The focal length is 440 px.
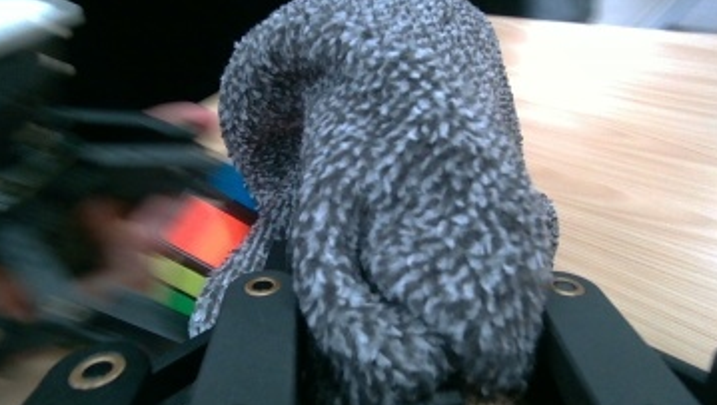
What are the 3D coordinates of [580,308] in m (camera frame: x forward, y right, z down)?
(0.071, 0.036, 0.017)

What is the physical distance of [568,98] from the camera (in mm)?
357

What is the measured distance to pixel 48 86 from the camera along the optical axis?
15.0 cm

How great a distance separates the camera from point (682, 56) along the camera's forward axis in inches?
14.60

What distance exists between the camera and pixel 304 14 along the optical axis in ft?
0.274

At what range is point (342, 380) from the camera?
0.206ft

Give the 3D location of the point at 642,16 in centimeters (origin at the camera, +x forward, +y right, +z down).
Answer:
(158.3, 104.5, -68.5)

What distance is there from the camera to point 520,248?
6.6 cm

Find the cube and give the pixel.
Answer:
(200,238)

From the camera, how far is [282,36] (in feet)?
0.276

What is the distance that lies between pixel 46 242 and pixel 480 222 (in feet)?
0.515

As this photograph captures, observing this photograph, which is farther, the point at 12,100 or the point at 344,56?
the point at 12,100

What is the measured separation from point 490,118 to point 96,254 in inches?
7.35

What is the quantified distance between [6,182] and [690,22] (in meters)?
1.806

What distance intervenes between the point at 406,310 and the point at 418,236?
1.1 cm

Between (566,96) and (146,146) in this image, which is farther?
(566,96)

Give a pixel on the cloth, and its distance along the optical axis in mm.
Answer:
(400, 182), 70 mm

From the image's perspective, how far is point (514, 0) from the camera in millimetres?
1352

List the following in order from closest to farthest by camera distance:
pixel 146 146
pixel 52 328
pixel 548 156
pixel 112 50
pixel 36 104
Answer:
1. pixel 52 328
2. pixel 36 104
3. pixel 146 146
4. pixel 548 156
5. pixel 112 50
